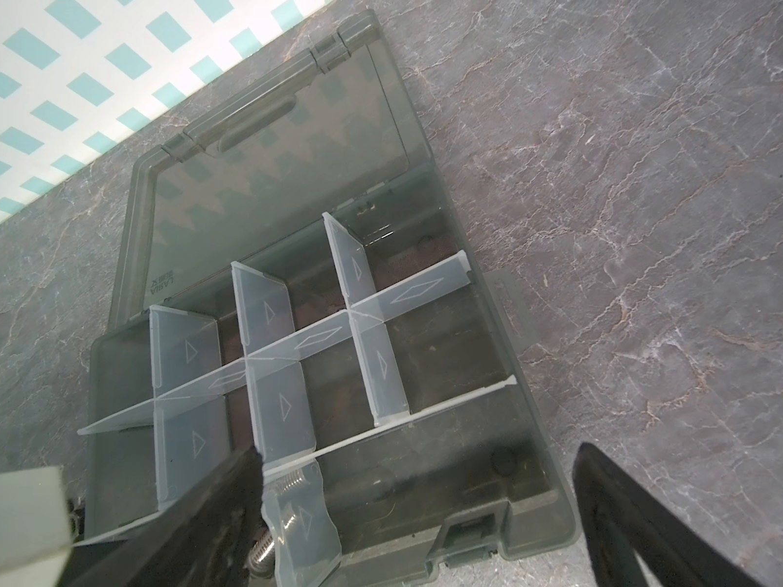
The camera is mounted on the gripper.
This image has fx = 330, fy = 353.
Input: how far r the fingers from the dark grey organizer box @ (463, 447)
A. 55 millimeters
B. 183 millimeters
C. 122 millimeters
D. 82 millimeters
Output: C
